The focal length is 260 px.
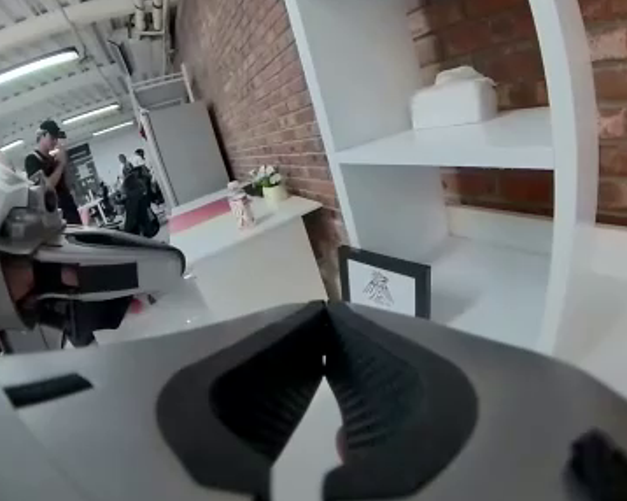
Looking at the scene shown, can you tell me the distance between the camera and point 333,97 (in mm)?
308

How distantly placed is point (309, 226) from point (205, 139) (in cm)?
139.6

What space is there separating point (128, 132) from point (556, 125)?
4.639m

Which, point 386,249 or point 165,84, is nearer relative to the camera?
point 386,249

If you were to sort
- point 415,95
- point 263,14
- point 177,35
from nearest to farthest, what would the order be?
point 415,95 < point 263,14 < point 177,35

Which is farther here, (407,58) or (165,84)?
(165,84)

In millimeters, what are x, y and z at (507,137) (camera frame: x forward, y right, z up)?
(180, 168, 87)

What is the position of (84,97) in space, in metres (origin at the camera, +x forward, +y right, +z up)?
(2.825, -3.525, 2.022)

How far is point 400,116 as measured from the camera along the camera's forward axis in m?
0.372

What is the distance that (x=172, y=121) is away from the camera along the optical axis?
73.45 inches

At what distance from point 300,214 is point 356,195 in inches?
26.49

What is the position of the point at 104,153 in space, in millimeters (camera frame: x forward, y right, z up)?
(3208, -3166, 1243)

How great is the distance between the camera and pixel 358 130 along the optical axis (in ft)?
1.120

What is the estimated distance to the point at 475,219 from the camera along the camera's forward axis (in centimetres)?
45.6

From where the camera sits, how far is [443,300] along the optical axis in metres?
0.389

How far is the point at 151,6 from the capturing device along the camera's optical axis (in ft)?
5.087

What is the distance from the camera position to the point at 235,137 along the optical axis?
1793 mm

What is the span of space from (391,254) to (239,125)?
1.555 meters

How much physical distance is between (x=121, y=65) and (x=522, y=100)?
4196mm

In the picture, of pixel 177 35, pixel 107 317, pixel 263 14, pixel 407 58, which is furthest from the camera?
pixel 177 35

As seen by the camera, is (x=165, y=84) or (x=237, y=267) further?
(x=165, y=84)

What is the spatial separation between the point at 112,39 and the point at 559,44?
13.147 ft

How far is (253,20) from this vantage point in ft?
2.816
